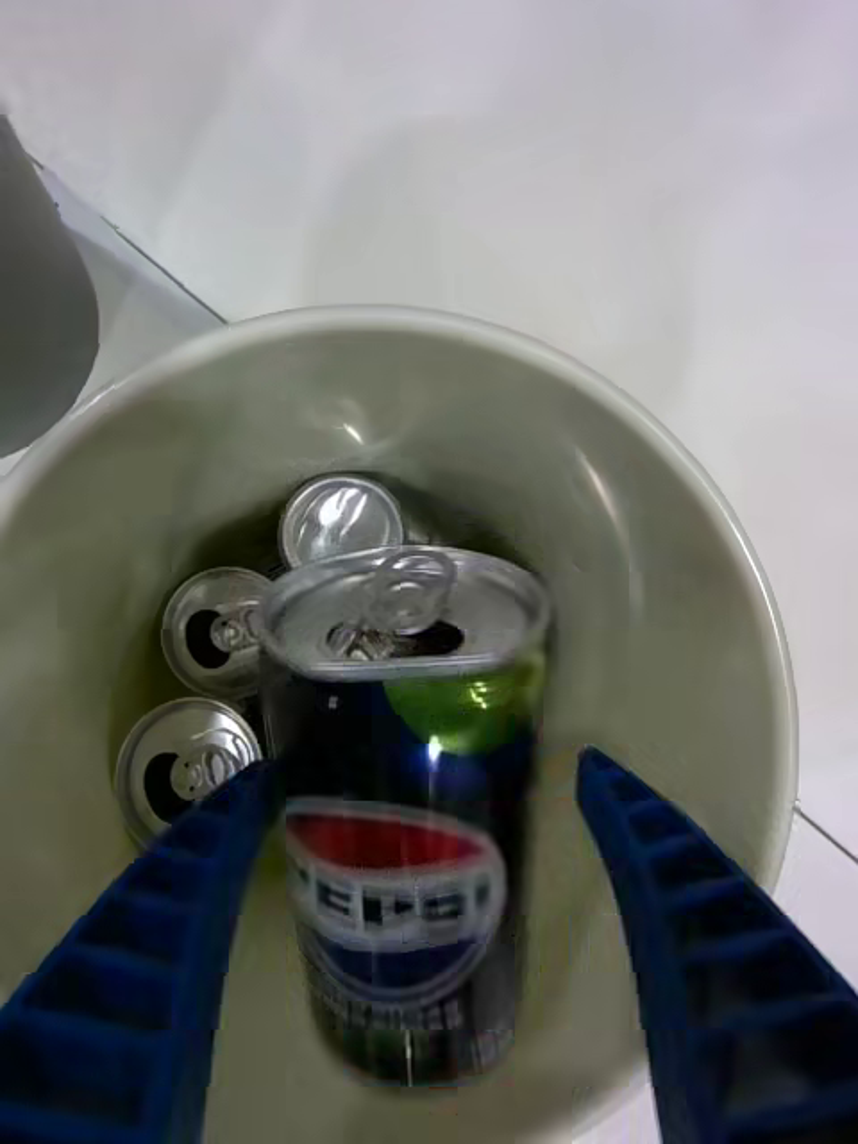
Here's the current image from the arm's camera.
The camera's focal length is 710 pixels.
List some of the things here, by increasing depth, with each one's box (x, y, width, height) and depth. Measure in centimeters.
beige plastic bucket: [0, 307, 795, 837], 21.5 cm
silver aluminum can: [114, 697, 147, 147], 23.8 cm
silver aluminum can: [161, 567, 109, 134], 27.5 cm
silver aluminum can: [279, 474, 127, 94], 28.4 cm

